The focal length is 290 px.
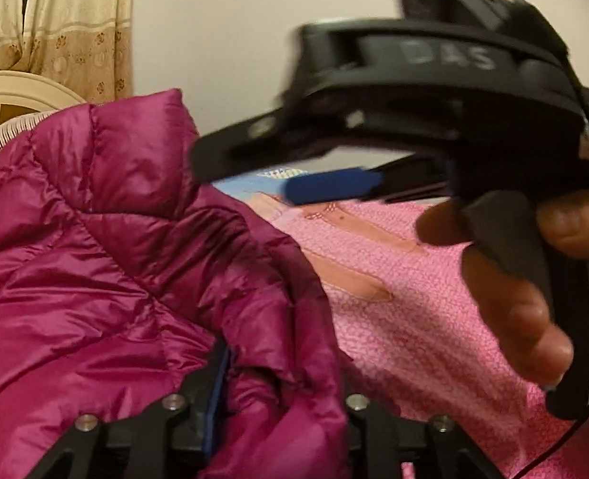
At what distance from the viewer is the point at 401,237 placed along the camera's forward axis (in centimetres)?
40.5

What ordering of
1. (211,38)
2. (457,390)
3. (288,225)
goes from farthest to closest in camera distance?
(211,38), (288,225), (457,390)

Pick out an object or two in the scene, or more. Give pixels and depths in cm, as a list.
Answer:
- bed (438, 329): 24.6 cm

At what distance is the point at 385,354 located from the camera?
211 millimetres

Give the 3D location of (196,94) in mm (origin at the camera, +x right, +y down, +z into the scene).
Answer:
(-644, -1021, 1759)

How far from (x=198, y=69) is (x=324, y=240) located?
6.054 feet

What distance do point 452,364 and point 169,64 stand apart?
7.261 feet

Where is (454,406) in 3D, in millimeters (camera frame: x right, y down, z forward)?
(128, 122, 172)

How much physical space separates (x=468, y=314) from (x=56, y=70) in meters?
2.005

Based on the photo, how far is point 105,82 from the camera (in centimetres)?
130.8

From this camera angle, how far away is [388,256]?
0.349m

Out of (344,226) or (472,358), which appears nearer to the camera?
(472,358)

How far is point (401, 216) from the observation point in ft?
1.567

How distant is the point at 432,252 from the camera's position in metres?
0.375

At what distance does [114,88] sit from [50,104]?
436mm

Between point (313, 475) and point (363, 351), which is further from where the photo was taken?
point (363, 351)

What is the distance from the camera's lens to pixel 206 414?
3.13 inches

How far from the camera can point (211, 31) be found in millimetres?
1444
